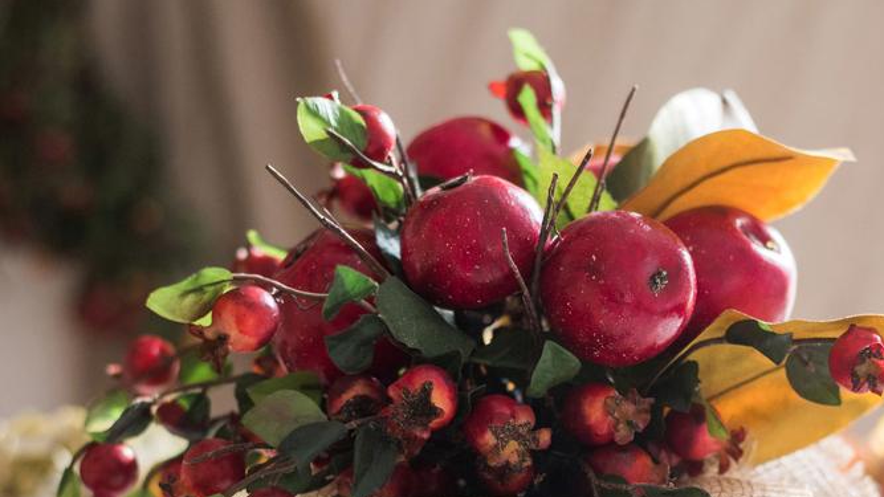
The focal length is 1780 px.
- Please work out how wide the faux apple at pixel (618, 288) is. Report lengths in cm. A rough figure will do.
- Approx. 6 centimeters.
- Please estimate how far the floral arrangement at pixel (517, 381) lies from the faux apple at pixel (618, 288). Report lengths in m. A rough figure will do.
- Approx. 0.08 meters.
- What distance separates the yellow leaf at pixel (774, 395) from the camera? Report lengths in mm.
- Approx. 775 millimeters.
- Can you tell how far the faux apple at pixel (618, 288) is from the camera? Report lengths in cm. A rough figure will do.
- Approx. 67 centimeters.
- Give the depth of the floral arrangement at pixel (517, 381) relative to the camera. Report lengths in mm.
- Approx. 736 millimeters.
